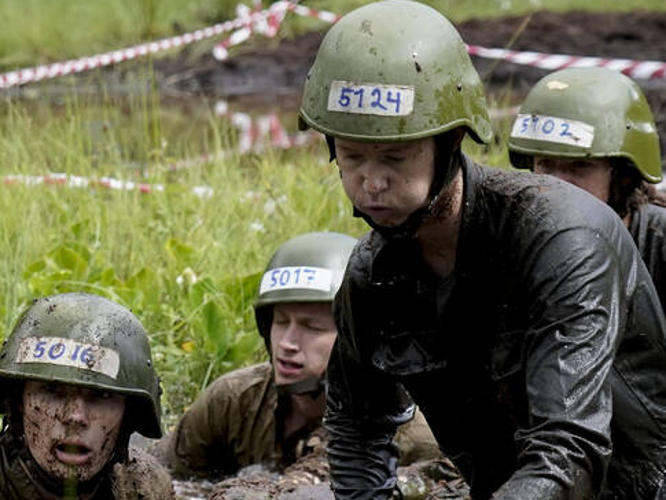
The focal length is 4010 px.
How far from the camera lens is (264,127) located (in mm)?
28422

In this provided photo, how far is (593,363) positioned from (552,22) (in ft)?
94.4

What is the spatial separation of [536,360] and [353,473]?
65.4 inches

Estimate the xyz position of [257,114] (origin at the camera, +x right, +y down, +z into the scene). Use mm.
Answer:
(-577, -1034, 30656)

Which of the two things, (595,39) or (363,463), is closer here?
(363,463)

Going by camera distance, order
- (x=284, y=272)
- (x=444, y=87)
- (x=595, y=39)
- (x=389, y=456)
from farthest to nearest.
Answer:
(x=595, y=39) > (x=284, y=272) > (x=389, y=456) > (x=444, y=87)

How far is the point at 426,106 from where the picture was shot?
8.94 meters

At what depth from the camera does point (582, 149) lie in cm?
1226

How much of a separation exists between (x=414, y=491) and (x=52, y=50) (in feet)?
73.0

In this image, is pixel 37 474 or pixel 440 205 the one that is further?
pixel 37 474

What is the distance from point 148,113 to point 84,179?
6517 mm

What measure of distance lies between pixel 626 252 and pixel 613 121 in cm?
278

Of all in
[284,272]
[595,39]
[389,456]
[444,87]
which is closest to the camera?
[444,87]

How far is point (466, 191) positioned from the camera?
9.38 metres

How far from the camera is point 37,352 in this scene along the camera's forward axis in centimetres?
1108

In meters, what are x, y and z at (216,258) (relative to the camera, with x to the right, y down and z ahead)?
(-0.50, 0.04, 17.17)

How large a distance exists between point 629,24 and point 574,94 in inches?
978

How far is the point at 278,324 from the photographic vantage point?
1342 centimetres

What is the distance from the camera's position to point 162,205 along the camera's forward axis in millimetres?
18111

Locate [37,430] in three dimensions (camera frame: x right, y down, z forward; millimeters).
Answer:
(-813, 498, 11017)

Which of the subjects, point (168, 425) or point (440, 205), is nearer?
point (440, 205)

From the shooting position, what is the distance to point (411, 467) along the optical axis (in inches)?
533

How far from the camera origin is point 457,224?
937 centimetres
